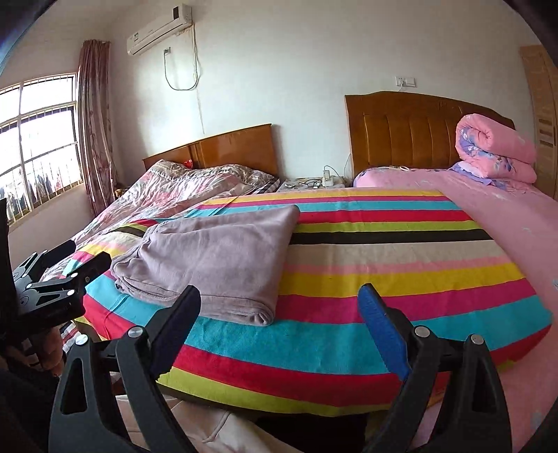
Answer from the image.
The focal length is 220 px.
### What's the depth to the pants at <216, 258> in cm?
29.7 cm

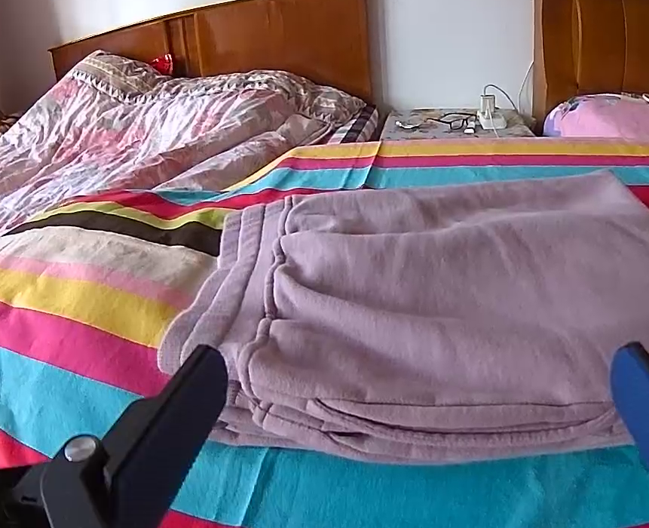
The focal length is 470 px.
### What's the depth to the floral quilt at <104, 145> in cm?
145.8 cm

